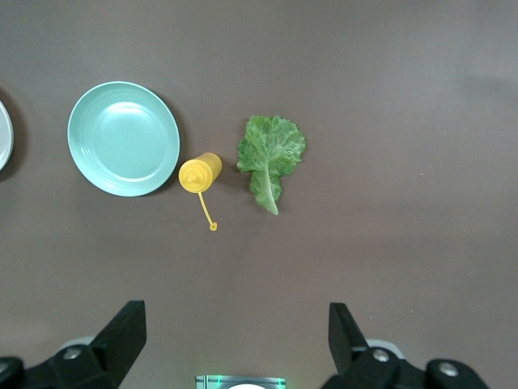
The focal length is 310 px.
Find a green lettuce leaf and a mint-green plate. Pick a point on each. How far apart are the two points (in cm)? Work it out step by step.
Green lettuce leaf: pixel (270, 149), depth ≈ 55.0 cm
Mint-green plate: pixel (123, 130), depth ≈ 56.1 cm
Difference in the image plane ≈ 26.7 cm
Depth difference = 56.1 - 55.0 = 1.1 cm
Total distance = √(difference in the image plane² + depth difference²) = √(26.7² + 1.1²) = 26.7 cm
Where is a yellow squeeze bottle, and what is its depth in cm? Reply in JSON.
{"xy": [198, 172], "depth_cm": 42.6}
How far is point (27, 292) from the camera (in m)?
0.646
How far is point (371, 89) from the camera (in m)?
0.538
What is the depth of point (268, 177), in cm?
55.2
